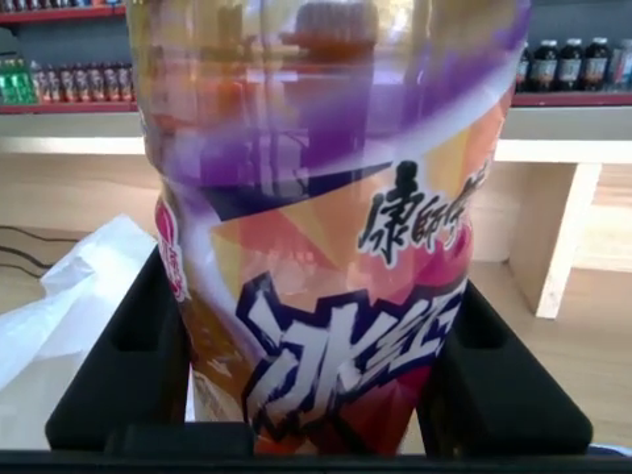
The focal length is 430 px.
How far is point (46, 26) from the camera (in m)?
2.081
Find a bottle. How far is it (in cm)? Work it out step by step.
Pixel: (598, 53)
Opposite edges: (593, 89), (599, 37)
Size in pixels = √((599 - 593)² + (89 - 37)²) = 52 px
Physical size ≈ 18.1 cm
Depth = focal length · physical size / size in pixels = 430 · 18.1 / 52 = 149.7 cm
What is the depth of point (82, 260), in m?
0.277
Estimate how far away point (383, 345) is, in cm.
7.4
